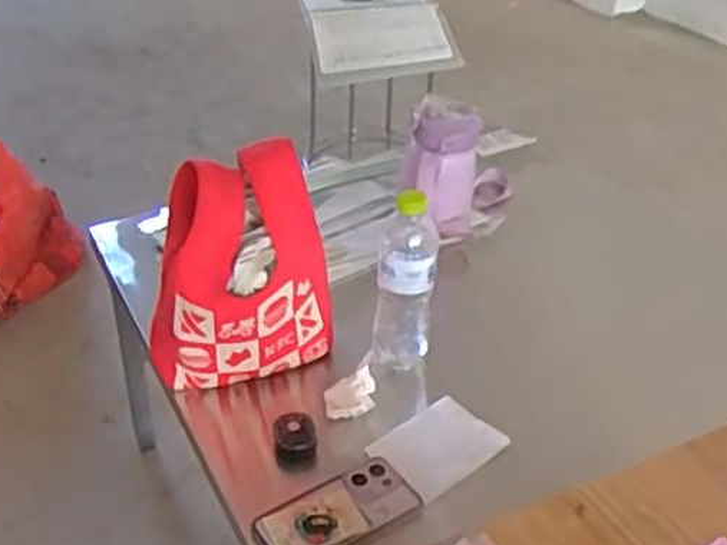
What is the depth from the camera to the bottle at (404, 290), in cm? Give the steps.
Opposite edges: (417, 189), (396, 370)
Real size across the view ≈ 20.5 cm
Size in the image = √((417 - 396)² + (370 - 189)²) = 182 px
Focal length ≈ 840 px
Distance = focal length × real size / size in the image = 840 × 20.5 / 182 = 94.6 cm
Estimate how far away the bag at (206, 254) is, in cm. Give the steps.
Opposite edges: (247, 146), (247, 381)
Real size across the view ≈ 26.8 cm
Size in the image = 381 - 146 = 235 px
Distance = focal length × real size / size in the image = 840 × 26.8 / 235 = 95.8 cm
